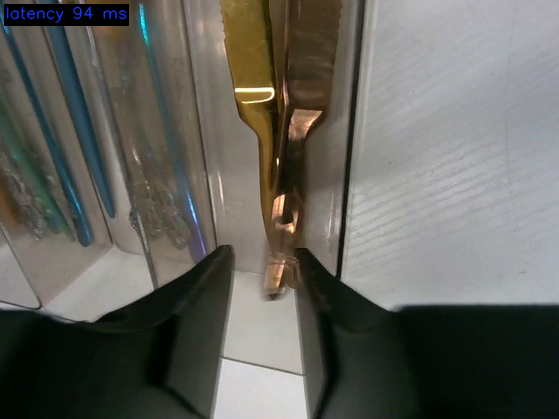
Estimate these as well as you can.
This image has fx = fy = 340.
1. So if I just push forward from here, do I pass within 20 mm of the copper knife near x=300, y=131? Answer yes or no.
no
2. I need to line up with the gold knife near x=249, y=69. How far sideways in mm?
5 mm left
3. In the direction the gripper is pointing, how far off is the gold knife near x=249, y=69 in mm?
around 40 mm
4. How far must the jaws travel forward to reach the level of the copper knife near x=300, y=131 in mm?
around 33 mm
